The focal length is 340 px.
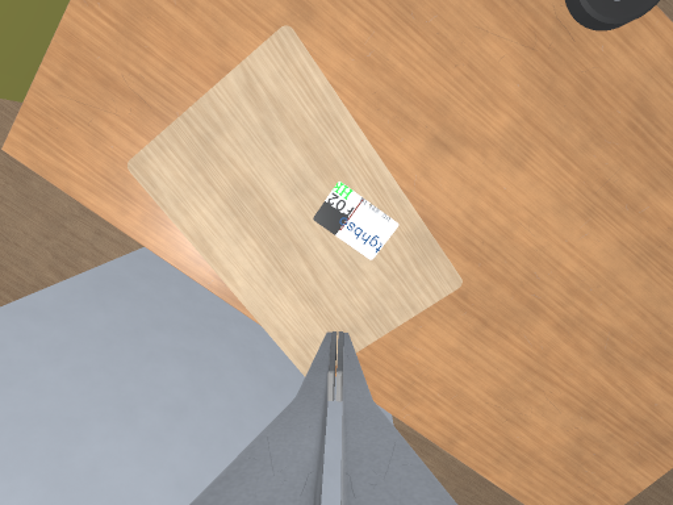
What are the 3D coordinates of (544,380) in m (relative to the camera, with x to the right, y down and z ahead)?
(0.270, 0.166, 0.437)

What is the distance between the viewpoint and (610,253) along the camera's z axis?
39.2 centimetres

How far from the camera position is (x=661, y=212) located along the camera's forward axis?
37.8 centimetres

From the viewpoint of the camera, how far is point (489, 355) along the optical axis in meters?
0.430

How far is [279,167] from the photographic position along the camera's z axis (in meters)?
0.377

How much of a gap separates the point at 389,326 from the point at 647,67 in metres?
0.384

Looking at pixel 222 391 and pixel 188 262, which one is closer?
pixel 188 262

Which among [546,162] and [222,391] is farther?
[222,391]

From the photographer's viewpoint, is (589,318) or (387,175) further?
(589,318)

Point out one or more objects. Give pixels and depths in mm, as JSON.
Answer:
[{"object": "card", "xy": [355, 221], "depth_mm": 389}]

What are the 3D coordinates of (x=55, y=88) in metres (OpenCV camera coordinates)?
(-0.302, -0.176, 0.363)

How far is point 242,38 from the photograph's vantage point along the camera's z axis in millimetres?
345

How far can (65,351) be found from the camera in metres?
0.595

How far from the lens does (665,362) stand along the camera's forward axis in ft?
1.397

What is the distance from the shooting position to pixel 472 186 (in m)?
0.377

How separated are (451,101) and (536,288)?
24.0cm

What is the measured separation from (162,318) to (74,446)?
34.5 cm

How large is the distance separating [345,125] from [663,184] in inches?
14.00
